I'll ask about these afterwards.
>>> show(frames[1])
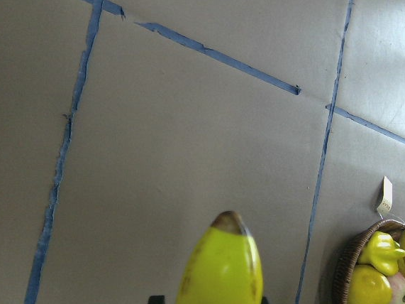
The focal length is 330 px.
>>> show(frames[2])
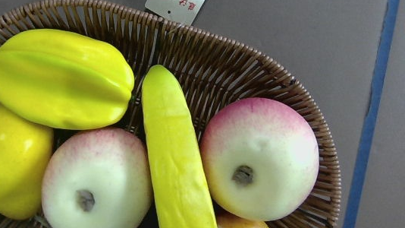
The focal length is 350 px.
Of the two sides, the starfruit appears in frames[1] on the right.
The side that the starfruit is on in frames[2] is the left.
